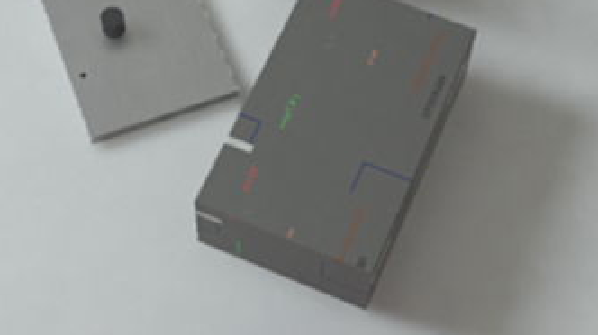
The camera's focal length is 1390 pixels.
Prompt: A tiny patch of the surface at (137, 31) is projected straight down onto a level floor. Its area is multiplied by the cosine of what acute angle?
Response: ~0°

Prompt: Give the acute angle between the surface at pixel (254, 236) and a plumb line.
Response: ~1°

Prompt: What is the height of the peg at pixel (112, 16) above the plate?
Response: ~18 millimetres

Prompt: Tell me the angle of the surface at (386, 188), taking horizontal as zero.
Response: ~0°

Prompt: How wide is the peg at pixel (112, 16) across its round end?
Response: ~18 millimetres

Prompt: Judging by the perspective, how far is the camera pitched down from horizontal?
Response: ~63°

